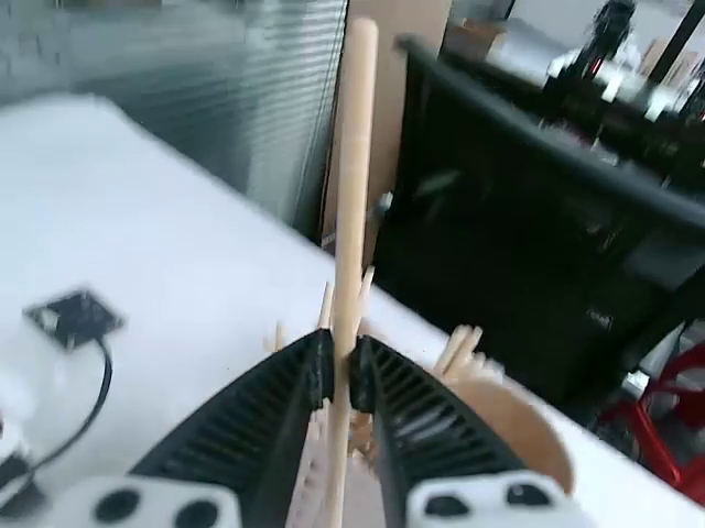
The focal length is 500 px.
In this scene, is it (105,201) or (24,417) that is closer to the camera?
(24,417)

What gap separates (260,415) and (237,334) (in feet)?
1.18

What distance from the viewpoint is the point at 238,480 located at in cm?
8.2

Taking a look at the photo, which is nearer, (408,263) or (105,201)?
(105,201)

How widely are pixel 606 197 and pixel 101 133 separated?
1.996ft

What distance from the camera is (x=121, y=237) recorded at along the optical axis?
49.4 cm

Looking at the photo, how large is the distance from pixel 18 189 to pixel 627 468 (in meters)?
0.64

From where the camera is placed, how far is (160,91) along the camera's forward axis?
2.690 feet

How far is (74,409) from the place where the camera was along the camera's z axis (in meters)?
0.36

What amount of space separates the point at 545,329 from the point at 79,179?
616 mm

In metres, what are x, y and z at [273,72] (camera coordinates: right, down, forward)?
(-0.178, -0.388, 1.005)

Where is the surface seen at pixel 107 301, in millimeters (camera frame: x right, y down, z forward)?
(-222, 33, 435)

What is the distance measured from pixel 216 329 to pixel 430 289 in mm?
428

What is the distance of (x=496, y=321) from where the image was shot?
74.4cm

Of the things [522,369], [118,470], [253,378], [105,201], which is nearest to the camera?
[253,378]

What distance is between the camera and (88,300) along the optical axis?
42.4 cm

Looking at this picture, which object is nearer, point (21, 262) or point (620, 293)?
point (21, 262)

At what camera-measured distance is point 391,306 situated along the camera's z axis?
1.696 feet

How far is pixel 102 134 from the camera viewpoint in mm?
613

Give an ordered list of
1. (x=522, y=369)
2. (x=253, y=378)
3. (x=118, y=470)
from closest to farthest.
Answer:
(x=253, y=378) → (x=118, y=470) → (x=522, y=369)

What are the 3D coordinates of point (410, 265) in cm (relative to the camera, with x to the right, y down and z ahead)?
(7.9, 0.2, 80.6)

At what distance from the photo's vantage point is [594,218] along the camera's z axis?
596mm

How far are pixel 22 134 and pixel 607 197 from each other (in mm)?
677
